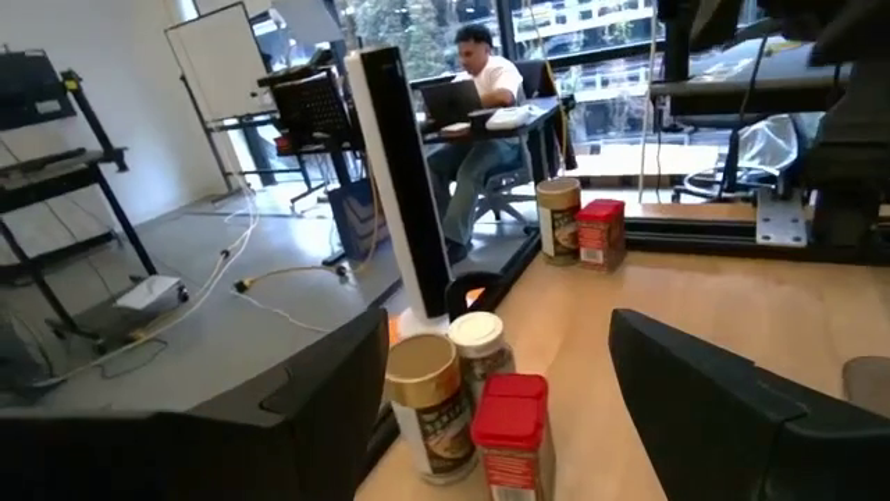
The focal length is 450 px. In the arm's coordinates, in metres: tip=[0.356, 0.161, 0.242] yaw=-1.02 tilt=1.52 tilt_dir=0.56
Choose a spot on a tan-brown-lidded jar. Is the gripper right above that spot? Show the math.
Tan-brown-lidded jar: pixel (424, 388)
Where the gripper would land: below the picture
Error right in the picture ≈ -0.057 m
Error up in the picture ≈ 0.161 m
Picture right, in the arm's axes = (cos(yaw), sin(yaw)) = (cos(-1.02), sin(-1.02)) = (0.523, -0.852)
Picture up, in the arm's axes = (-sin(yaw), cos(yaw)) = (0.852, 0.523)
Move = error right × picture right + error up × picture up = -0.057 × (0.523, -0.852) + 0.161 × (0.852, 0.523) = (0.107, 0.133) m
Target = tip + move = (0.356, 0.161) + (0.107, 0.133) = (0.463, 0.294) m
Length of the move = √(0.107² + 0.133²) = 0.171 m
Lined up (within 0.02 m)? 0.171 ≥ 0.02, so no
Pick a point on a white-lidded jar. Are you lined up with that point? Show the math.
White-lidded jar: pixel (477, 327)
Where the gripper would land: below the picture
Error right in the picture ≈ -0.015 m
Error up in the picture ≈ 0.218 m
Picture right, in the arm's axes = (cos(yaw), sin(yaw)) = (cos(-1.02), sin(-1.02)) = (0.523, -0.852)
Picture up, in the arm's axes = (-sin(yaw), cos(yaw)) = (0.852, 0.523)
Move = error right × picture right + error up × picture up = -0.015 × (0.523, -0.852) + 0.218 × (0.852, 0.523) = (0.178, 0.127) m
Target = tip + move = (0.356, 0.161) + (0.178, 0.127) = (0.534, 0.288) m
Length of the move = √(0.178² + 0.127²) = 0.219 m
Lined up (within 0.02 m)? 0.219 ≥ 0.02, so no
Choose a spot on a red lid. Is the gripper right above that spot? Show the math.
Red lid: pixel (511, 412)
Where the gripper would land: below the picture
Error right in the picture ≈ 0.000 m
Error up in the picture ≈ 0.150 m
Picture right, in the arm's axes = (cos(yaw), sin(yaw)) = (cos(-1.02), sin(-1.02)) = (0.523, -0.852)
Picture up, in the arm's axes = (-sin(yaw), cos(yaw)) = (0.852, 0.523)
Move = error right × picture right + error up × picture up = 0.000 × (0.523, -0.852) + 0.150 × (0.852, 0.523) = (0.128, 0.078) m
Target = tip + move = (0.356, 0.161) + (0.128, 0.078) = (0.484, 0.239) m
Length of the move = √(0.128² + 0.078²) = 0.150 m
Lined up (within 0.02 m)? 0.150 ≥ 0.02, so no
